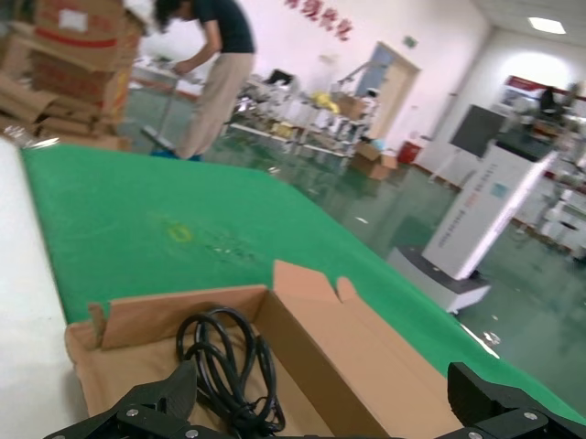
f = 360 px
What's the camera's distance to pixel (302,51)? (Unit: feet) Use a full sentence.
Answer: The camera is separated from pixel (302,51) by 16.1 ft.
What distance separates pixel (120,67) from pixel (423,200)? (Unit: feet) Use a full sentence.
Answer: Going straight from pixel (120,67) to pixel (423,200) covers 15.0 ft.
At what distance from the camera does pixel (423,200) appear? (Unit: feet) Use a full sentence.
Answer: From where the picture was taken, pixel (423,200) is about 17.3 ft away.
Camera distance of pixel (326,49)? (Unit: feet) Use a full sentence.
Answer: The range from the camera to pixel (326,49) is 16.6 ft.
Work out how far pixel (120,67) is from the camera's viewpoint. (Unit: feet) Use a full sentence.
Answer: Looking through the camera, pixel (120,67) is about 5.3 ft away.
